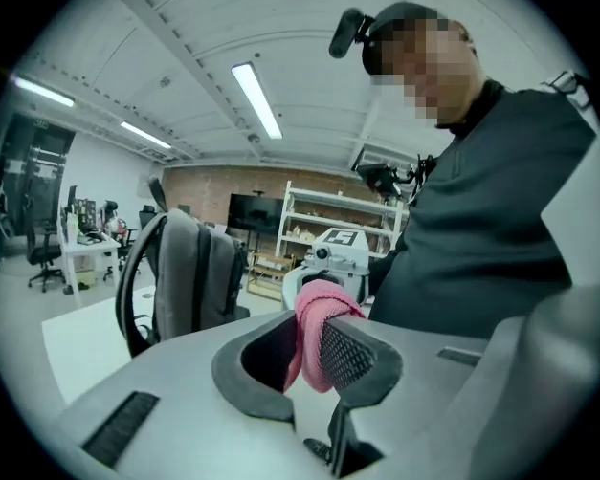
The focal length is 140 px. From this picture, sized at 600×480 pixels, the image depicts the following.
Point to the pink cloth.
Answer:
(316, 331)

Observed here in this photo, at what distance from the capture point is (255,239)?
10.256 ft

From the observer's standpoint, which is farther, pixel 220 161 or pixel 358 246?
pixel 220 161

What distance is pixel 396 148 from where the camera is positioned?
196.4 cm

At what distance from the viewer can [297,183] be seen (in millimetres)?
3214

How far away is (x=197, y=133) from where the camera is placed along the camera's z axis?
2.390 meters

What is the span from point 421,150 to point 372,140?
0.912 meters

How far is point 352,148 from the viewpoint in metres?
2.434

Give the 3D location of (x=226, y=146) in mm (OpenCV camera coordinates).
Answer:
(-1855, -2345, 3066)

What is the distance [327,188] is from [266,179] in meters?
1.463

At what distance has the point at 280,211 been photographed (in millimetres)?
2854

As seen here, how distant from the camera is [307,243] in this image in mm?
2562

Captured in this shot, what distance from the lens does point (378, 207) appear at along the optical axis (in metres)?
2.431

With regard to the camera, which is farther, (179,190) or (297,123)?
(179,190)

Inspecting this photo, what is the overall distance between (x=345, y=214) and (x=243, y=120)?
108.62 inches

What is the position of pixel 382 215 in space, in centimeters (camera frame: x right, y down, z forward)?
(184.0, -55.1, 296.2)

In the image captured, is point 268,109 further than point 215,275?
Yes

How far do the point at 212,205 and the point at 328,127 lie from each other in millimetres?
3206
